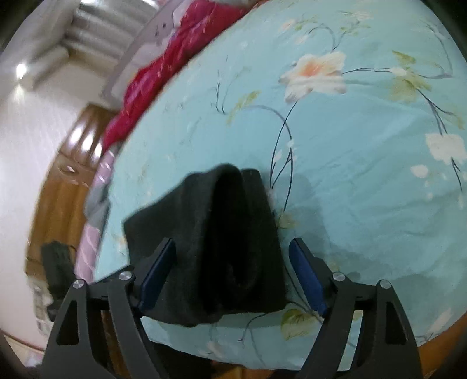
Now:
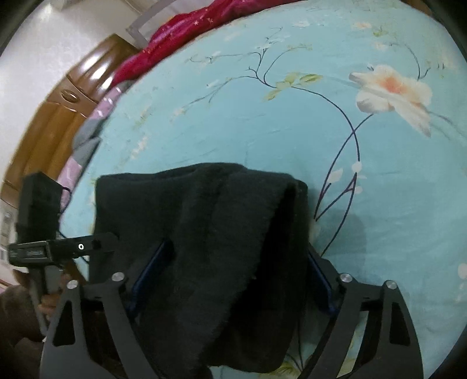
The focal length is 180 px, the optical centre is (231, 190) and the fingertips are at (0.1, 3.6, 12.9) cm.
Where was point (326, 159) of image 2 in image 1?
[270, 148]
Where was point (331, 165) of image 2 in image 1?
[273, 150]
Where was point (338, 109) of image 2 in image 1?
[273, 111]
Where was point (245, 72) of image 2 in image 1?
[209, 108]
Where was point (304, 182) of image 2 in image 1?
[256, 169]
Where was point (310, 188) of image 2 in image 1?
[263, 171]
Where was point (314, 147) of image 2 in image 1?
[262, 145]
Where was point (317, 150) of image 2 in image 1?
[264, 146]
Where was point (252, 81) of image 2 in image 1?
[215, 114]
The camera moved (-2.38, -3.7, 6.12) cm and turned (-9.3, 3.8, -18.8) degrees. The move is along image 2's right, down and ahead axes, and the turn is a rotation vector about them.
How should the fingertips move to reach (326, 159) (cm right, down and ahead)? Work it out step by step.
Same point in image 1: (270, 148)
Lens distortion: too large to triangulate
Estimated depth ≈ 12.0 cm
Right of the camera ≈ 7.1 cm
Down from the camera ≈ -2.4 cm
From the fingertips = (right, down, depth) − fingertips = (7.1, -2.4, 12.0) − (0.1, 3.6, 12.9) = (7.0, -6.0, -0.9) cm
Between the fingers? no
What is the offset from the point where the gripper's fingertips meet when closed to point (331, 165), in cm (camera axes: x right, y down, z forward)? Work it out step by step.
Same point in image 1: (273, 150)
Lens distortion: too large to triangulate
Estimated depth ≈ 11.6 cm
Right of the camera ≈ 7.3 cm
Down from the camera ≈ -1.9 cm
From the fingertips = (right, down, depth) − fingertips = (7.3, -1.9, 11.6) − (0.1, 3.6, 12.9) = (7.2, -5.5, -1.3) cm
Between the fingers? no
